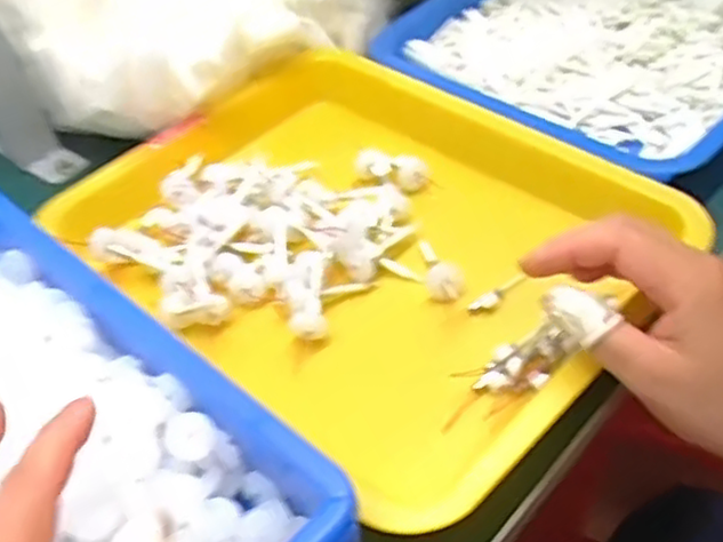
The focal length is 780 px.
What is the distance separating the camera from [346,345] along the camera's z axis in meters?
0.43

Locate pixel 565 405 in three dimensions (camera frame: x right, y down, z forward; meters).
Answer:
(0.094, 0.062, 0.351)

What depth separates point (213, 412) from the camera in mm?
357

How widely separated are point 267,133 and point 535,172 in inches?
8.22

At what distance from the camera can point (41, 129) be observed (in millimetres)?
577

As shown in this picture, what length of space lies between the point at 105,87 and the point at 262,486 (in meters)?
0.30

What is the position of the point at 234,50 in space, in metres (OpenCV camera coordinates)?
(-0.085, -0.146, 0.548)

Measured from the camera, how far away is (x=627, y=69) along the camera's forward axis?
22.36 inches

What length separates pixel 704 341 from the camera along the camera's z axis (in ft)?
1.06

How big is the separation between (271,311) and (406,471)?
0.13m

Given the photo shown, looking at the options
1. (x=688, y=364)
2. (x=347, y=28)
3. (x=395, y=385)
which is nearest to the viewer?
(x=688, y=364)

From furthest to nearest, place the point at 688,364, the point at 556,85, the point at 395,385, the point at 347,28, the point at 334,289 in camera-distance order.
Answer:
the point at 347,28, the point at 556,85, the point at 334,289, the point at 395,385, the point at 688,364

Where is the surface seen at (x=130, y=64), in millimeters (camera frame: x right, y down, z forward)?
(-146, -129, 519)

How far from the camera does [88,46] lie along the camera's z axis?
51.1cm

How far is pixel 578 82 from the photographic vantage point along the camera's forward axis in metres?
0.56

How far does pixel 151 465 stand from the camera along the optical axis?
34.3cm

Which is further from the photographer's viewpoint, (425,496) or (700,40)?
(700,40)

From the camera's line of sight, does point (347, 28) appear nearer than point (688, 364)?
No

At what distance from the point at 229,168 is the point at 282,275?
94 millimetres

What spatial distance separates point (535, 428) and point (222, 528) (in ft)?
0.48

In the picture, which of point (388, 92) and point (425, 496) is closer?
point (425, 496)

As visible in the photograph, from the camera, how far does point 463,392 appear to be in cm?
39.3

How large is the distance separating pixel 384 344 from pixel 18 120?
323 mm
